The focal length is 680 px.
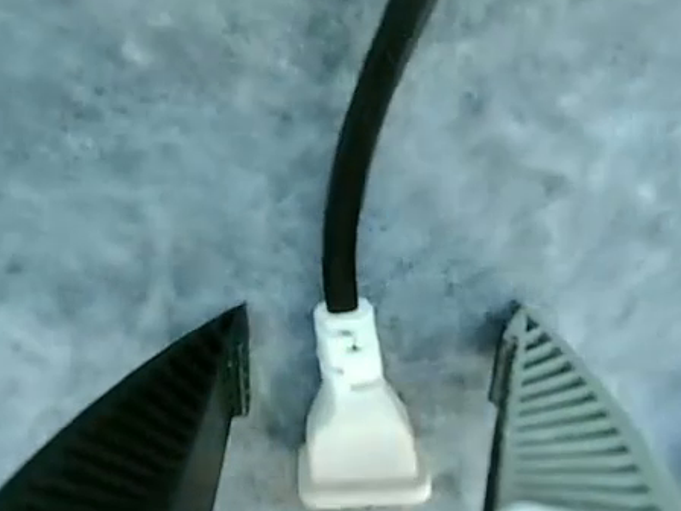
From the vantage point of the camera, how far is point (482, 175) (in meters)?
0.105

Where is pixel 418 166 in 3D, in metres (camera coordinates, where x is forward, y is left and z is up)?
(0.103, -0.012, 0.013)

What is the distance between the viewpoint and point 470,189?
0.106 metres

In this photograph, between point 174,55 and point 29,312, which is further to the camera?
point 29,312

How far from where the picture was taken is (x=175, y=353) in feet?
0.352

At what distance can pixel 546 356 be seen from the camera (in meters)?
0.107

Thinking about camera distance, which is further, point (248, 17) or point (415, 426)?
point (415, 426)

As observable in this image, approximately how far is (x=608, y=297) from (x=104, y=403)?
8.2cm

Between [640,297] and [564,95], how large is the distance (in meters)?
0.039

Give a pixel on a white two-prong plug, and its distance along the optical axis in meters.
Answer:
[362, 434], 0.120 meters

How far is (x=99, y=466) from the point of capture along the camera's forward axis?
0.290ft

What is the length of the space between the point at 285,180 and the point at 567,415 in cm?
5.2

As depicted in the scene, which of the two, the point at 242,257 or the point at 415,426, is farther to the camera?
the point at 415,426

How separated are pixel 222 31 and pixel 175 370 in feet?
0.168

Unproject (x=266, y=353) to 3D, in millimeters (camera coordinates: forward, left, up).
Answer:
(121, 13, -17)

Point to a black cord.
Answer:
(391, 81)

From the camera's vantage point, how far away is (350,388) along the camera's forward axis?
11.6cm

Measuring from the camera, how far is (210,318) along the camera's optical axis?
0.116m

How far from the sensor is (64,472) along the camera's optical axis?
3.39 inches
